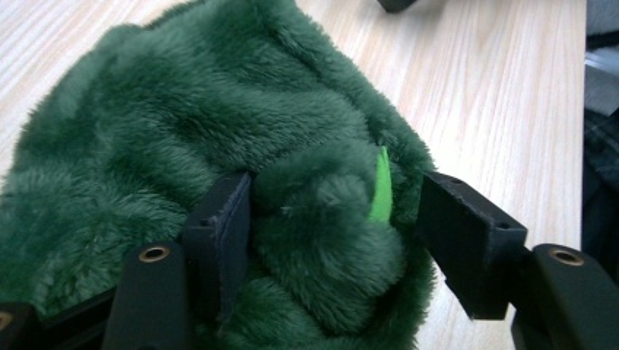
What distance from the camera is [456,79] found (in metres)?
0.185

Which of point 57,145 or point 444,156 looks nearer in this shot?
point 57,145

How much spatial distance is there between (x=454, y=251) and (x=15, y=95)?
20.4cm

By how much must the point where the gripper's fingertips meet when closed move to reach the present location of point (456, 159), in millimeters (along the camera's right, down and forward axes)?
(67, -16, 52)

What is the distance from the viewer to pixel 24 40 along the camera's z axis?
16.6 cm

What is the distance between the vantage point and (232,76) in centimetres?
11.4

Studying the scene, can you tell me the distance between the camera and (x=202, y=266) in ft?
0.227

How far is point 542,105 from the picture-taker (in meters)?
0.184

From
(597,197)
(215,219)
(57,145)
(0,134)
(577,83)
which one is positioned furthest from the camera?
(597,197)

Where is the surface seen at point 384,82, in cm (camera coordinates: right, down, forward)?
(4.2, -5.3, 17.9)

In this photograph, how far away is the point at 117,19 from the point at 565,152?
0.855 ft

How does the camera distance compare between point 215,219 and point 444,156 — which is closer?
point 215,219

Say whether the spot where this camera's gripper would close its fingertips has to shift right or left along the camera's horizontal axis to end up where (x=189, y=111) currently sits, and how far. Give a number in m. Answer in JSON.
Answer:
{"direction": "left", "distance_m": 0.049}

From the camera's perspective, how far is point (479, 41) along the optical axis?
198 millimetres

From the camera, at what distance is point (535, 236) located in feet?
0.507

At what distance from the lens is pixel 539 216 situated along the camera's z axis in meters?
0.159

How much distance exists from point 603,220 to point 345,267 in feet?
0.912

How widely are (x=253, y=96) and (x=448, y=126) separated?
117 millimetres

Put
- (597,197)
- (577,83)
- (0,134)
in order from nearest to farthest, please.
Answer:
1. (0,134)
2. (577,83)
3. (597,197)

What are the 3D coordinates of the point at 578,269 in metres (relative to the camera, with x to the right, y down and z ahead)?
(0.053, 0.018, 0.061)

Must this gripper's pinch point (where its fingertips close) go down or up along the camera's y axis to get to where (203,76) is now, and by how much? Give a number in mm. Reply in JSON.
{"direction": "up", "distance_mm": 42}

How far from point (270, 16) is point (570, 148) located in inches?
7.03

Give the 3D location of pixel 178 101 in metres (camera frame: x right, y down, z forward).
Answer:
(-0.046, -0.026, 0.110)

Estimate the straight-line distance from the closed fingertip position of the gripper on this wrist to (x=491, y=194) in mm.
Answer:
95

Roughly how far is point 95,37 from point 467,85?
0.211 metres

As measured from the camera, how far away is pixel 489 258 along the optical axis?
0.068m

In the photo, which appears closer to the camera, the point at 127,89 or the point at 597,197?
the point at 127,89
